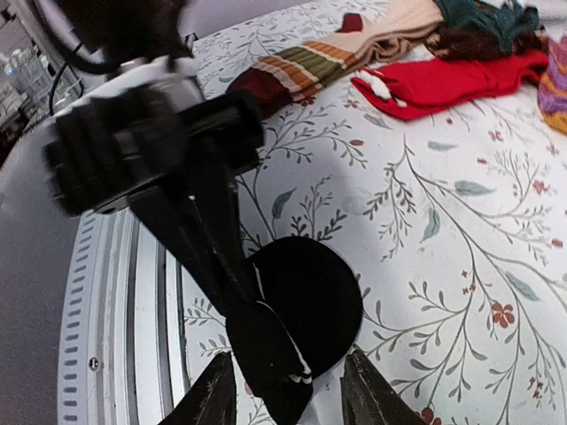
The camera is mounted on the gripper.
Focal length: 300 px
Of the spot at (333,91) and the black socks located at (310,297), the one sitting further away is the spot at (333,91).
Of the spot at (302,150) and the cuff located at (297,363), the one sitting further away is the spot at (302,150).
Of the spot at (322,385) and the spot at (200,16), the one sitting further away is the spot at (200,16).
